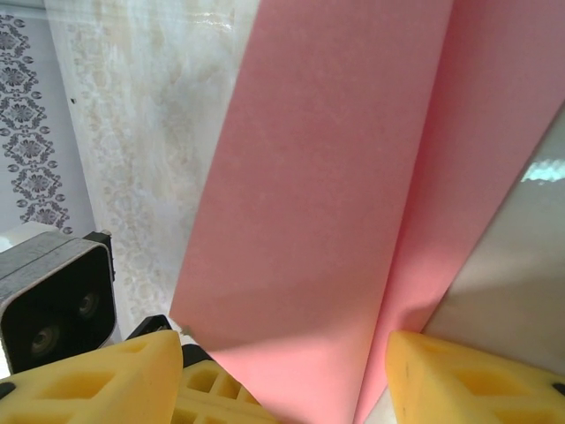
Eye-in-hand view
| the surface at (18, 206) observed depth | 55.3 centimetres |
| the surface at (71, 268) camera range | 10.1 centimetres |
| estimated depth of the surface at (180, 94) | 18.6 centimetres |
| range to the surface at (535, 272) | 6.7 centimetres |
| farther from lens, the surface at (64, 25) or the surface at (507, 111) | the surface at (64, 25) |
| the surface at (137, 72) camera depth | 23.7 centimetres |
